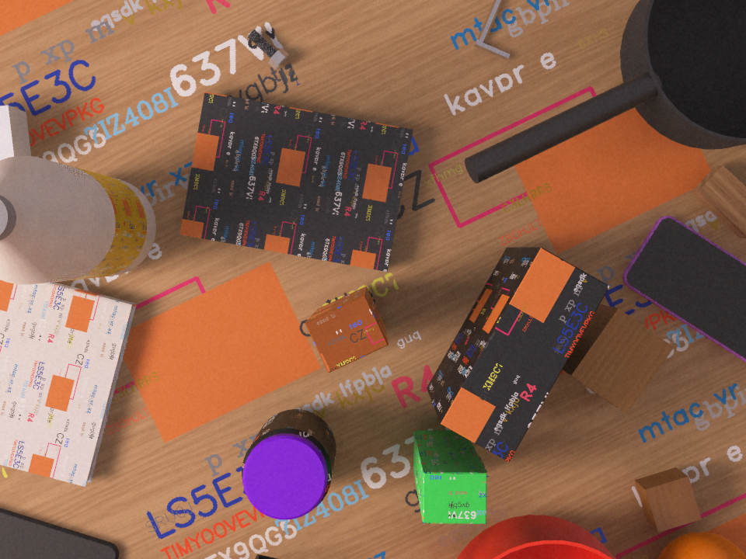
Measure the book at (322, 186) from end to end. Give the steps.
Real size ≈ 18.4 cm
Endpoints: (191, 163), (399, 200)
Apparent size = sqrt((399 - 191)^2 + (200 - 163)^2) = 211 px
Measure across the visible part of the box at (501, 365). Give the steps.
Real size ≈ 14.4 cm
Endpoints: (462, 435), (562, 259)
Apparent size = sqrt((562 - 462)^2 + (435 - 259)^2) = 202 px
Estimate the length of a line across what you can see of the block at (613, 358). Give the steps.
Real size ≈ 6.7 cm
Endpoints: (592, 389), (638, 323)
Apparent size = sqrt((638 - 592)^2 + (389 - 323)^2) = 80 px
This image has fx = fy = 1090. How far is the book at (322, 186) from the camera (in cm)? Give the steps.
Depth = focal length * real size / apparent size = 1090 * 18.4 / 211 = 95.1 cm
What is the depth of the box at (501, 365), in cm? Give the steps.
Depth = focal length * real size / apparent size = 1090 * 14.4 / 202 = 77.7 cm
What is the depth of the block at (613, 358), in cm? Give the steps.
Depth = focal length * real size / apparent size = 1090 * 6.7 / 80 = 91.3 cm
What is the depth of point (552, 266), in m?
0.78
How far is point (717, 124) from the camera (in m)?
0.97
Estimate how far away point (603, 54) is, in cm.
97.3
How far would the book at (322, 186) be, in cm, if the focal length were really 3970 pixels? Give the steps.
Depth = focal length * real size / apparent size = 3970 * 18.4 / 211 = 346.2 cm
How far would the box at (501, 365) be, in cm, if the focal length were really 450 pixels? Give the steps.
Depth = focal length * real size / apparent size = 450 * 14.4 / 202 = 32.1 cm
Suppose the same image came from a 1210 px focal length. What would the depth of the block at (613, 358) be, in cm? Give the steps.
Depth = focal length * real size / apparent size = 1210 * 6.7 / 80 = 101.3 cm
